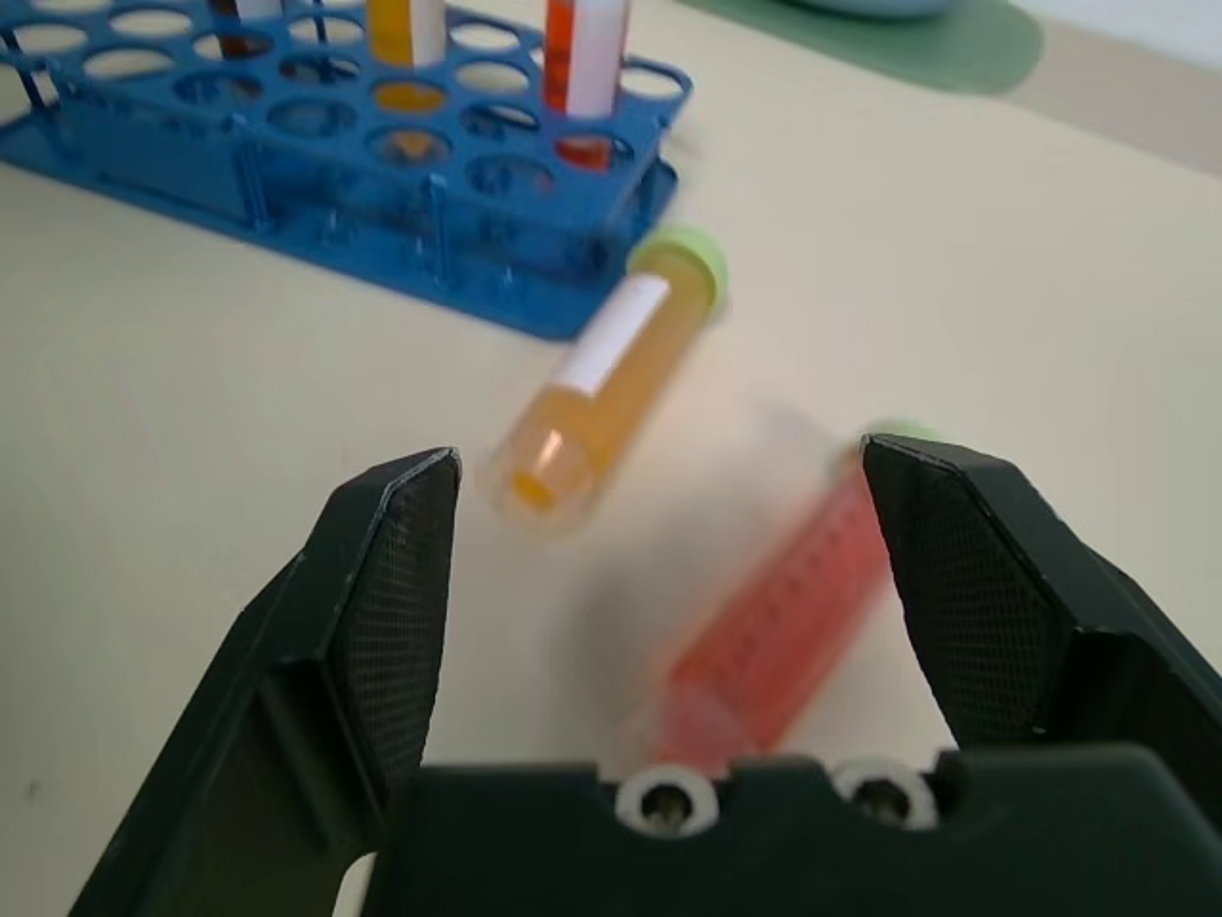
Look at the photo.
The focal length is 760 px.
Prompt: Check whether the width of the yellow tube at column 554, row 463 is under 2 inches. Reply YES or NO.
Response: YES.

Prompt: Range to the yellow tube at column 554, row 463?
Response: ~7.7 inches.

